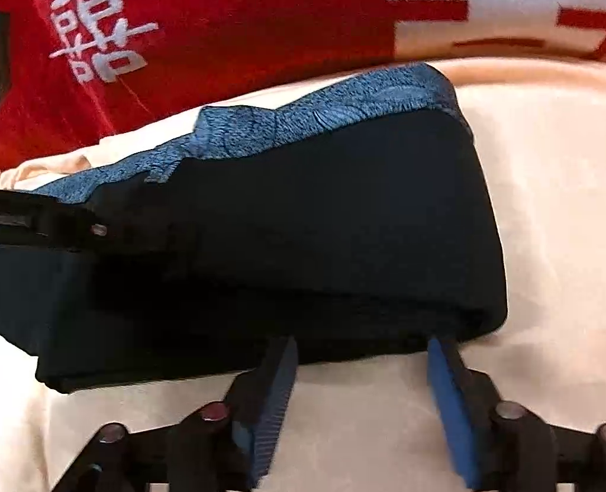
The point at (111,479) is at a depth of 6.5 centimeters.
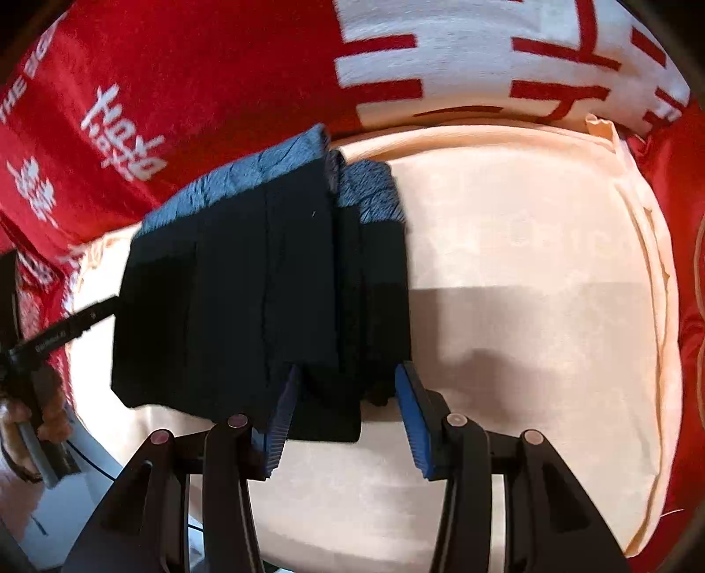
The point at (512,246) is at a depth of 16.2 centimeters.
